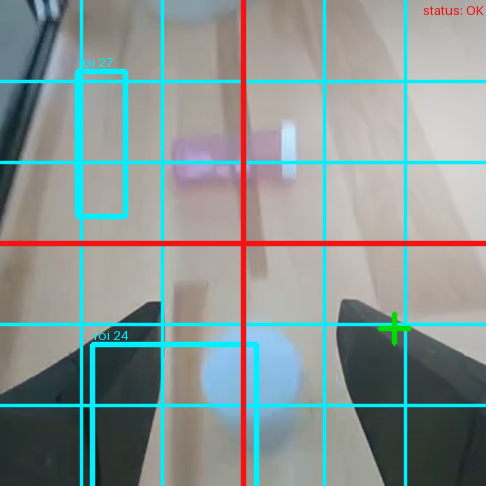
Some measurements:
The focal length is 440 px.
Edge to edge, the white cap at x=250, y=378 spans 2.6 cm.
